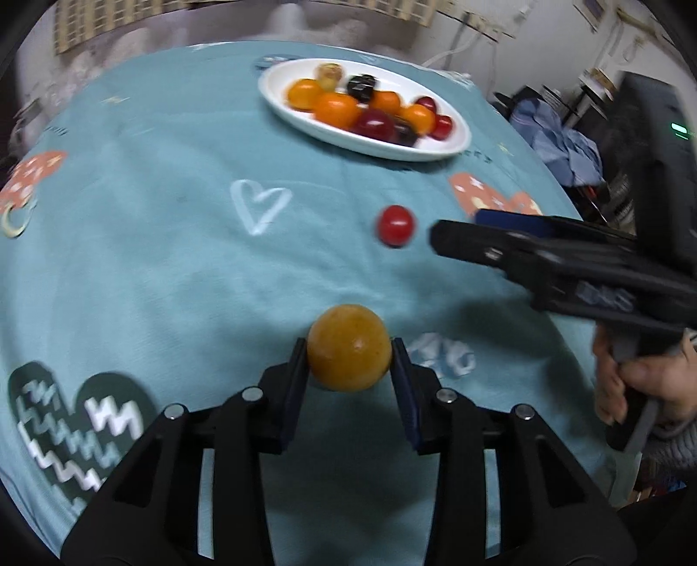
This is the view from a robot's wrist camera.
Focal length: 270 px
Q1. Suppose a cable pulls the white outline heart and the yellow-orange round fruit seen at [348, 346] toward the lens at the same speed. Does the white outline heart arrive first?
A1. no

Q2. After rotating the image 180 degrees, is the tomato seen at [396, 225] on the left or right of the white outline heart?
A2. left

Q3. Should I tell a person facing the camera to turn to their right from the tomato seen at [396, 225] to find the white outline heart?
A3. yes

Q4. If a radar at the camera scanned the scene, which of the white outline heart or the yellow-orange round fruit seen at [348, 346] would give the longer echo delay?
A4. the white outline heart

